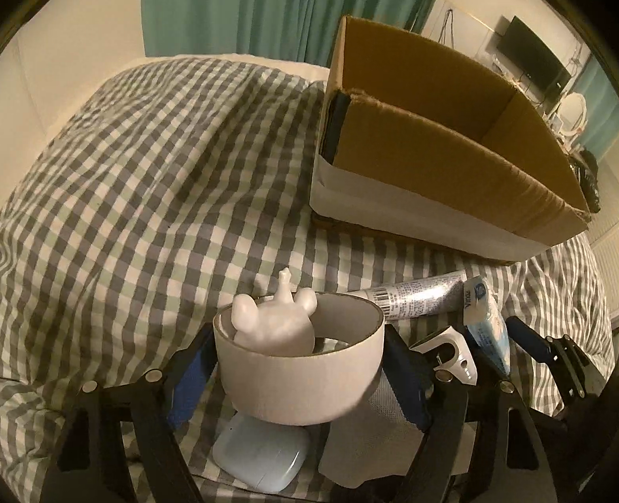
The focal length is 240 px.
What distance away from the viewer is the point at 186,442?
96 mm

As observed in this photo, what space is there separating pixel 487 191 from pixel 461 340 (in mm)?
88

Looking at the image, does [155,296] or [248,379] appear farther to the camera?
[155,296]

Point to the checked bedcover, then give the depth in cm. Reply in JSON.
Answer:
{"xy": [149, 170], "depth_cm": 15.3}

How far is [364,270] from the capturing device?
6.80 inches

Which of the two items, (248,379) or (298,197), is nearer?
(248,379)

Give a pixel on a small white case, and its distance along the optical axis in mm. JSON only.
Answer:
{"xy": [259, 459], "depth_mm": 92}

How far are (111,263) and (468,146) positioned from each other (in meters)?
0.210

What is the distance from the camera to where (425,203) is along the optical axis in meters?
0.123

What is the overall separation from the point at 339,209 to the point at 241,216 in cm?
6.5

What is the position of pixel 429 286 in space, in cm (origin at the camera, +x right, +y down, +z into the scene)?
(8.7, 2.4, 16.1)

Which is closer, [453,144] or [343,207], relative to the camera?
[453,144]

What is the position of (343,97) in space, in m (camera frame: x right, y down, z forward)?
(0.014, -0.060, 0.081)

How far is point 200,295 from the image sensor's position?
5.46 inches

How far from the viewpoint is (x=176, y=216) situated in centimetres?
15.4

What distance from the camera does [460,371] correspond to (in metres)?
0.112

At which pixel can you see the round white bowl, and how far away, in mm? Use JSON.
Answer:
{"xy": [303, 371], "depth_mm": 69}

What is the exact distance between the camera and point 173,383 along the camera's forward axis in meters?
0.062

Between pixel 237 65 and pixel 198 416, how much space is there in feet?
1.277

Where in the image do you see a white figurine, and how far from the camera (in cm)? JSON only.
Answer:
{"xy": [275, 325], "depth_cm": 10.3}

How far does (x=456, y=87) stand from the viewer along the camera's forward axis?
192 mm
